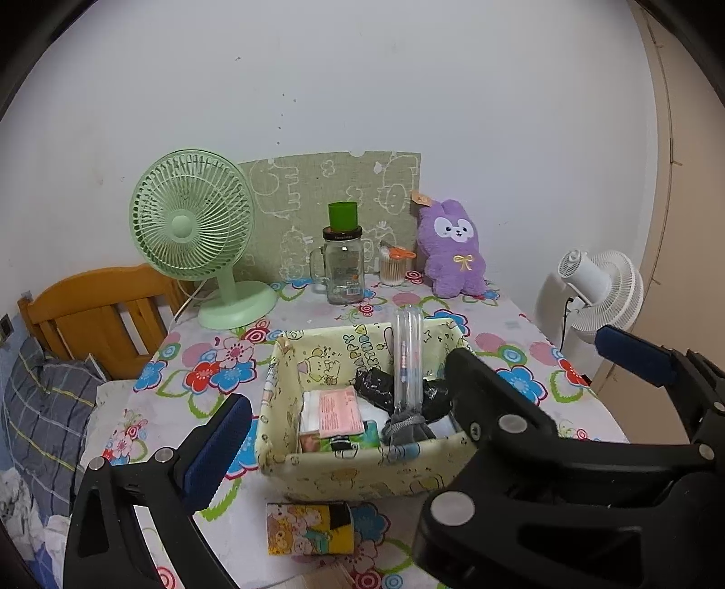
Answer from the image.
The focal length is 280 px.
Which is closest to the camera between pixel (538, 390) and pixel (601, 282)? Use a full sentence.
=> The nearer to the camera, of pixel (538, 390) and pixel (601, 282), is pixel (538, 390).
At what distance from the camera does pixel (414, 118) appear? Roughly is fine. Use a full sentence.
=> Looking through the camera, pixel (414, 118) is about 484 mm away.
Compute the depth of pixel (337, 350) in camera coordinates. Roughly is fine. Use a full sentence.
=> Looking through the camera, pixel (337, 350) is about 302 mm away.
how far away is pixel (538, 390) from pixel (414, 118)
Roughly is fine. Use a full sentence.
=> Pixel (414, 118) and pixel (538, 390) are 570 mm apart.
